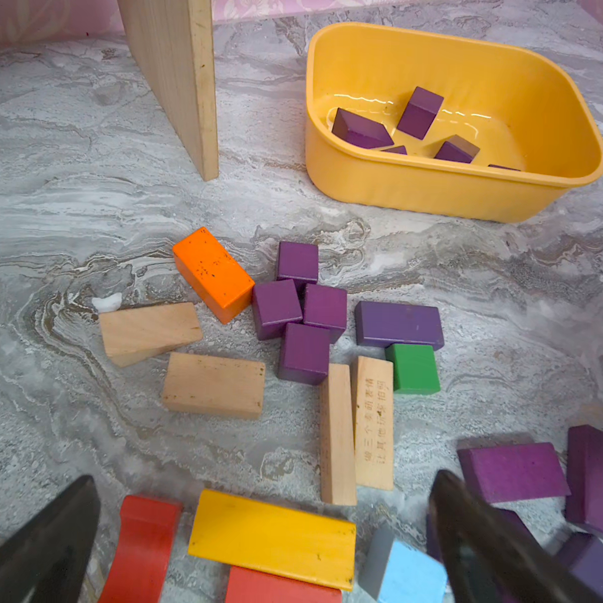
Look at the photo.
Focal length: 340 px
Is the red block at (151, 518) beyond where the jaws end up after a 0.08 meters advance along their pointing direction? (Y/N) N
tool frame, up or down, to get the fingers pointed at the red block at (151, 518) down
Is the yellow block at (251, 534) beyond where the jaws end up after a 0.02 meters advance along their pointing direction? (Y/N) Y
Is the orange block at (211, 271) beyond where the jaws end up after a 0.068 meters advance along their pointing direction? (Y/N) Y
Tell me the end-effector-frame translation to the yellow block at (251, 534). 0.008 meters to the left, 0.105 meters down and 0.048 meters forward
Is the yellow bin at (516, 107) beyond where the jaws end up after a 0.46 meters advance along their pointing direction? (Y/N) N
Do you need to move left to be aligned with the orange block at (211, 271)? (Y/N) Y
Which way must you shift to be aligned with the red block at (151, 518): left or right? left
